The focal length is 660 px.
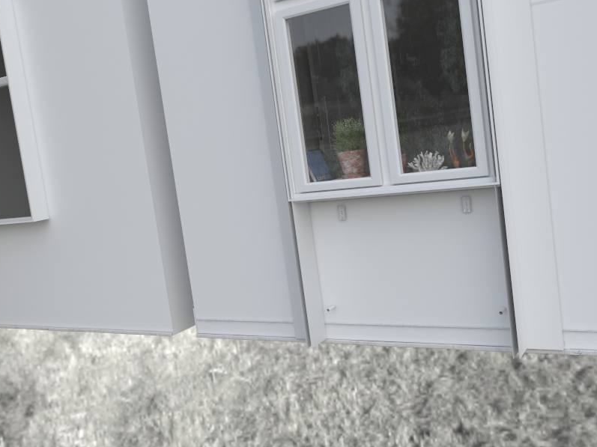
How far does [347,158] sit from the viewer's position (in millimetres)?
3293

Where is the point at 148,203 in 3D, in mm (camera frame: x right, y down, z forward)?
(-942, -127, 4178)

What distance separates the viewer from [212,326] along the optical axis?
4.09 m

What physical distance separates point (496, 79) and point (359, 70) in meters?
0.64

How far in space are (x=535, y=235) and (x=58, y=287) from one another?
3.33 metres

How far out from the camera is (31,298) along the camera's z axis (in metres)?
4.93

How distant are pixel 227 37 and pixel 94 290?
202 cm

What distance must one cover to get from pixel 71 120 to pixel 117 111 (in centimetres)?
43

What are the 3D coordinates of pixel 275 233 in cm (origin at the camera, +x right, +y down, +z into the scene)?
(-13, 6, 373)

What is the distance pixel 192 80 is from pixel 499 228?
6.32 ft

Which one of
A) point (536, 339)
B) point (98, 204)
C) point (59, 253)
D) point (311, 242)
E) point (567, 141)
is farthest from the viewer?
point (59, 253)

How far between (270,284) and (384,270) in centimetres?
72

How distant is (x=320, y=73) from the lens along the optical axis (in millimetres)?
3288

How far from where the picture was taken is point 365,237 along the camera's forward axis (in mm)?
3451

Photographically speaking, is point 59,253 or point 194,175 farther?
point 59,253

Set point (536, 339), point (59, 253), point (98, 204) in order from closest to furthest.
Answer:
point (536, 339)
point (98, 204)
point (59, 253)

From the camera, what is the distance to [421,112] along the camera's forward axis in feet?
10.0

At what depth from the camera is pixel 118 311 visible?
4.49 meters

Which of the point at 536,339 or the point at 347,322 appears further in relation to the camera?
the point at 347,322

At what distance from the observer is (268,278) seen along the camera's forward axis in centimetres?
381

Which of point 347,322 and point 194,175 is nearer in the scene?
point 347,322

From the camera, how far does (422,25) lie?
2988 mm

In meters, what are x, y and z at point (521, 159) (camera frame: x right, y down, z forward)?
(1.00, -0.28, 2.96)
